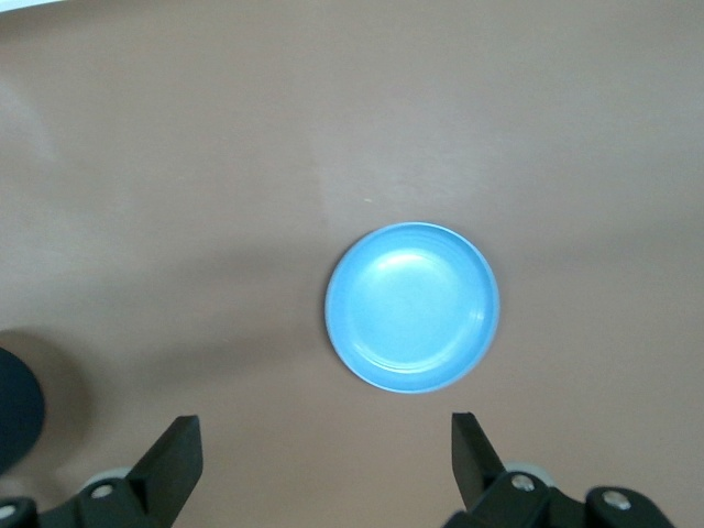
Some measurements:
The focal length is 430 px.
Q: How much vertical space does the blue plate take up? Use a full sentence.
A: As it sits, the blue plate is 19 millimeters tall.
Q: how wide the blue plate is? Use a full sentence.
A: The real width of the blue plate is roughly 199 millimeters.
